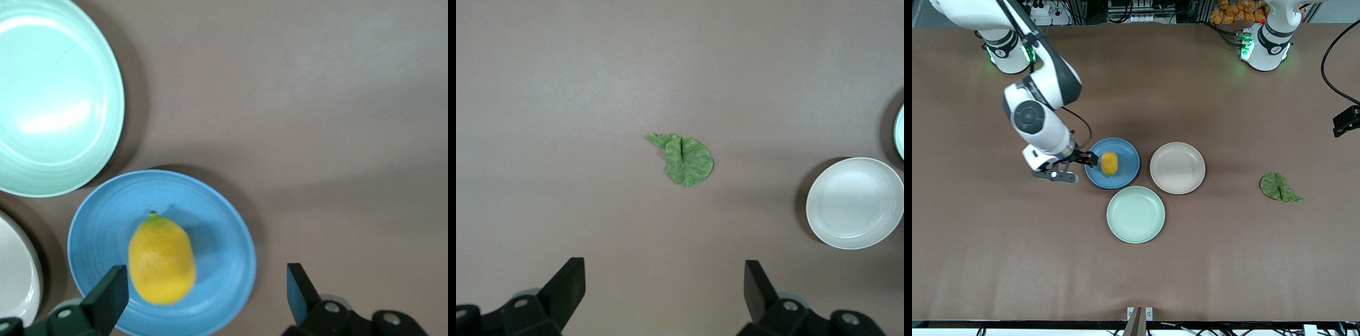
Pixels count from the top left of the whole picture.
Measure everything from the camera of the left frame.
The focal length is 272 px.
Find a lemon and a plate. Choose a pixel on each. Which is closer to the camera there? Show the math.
Lemon: at (161, 260), depth ≈ 23.5 cm
Plate: at (217, 232), depth ≈ 27.6 cm
Comparison: 23.5 < 27.6
Answer: lemon
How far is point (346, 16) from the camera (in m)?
0.243
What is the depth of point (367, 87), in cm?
25.3
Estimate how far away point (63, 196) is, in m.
0.295
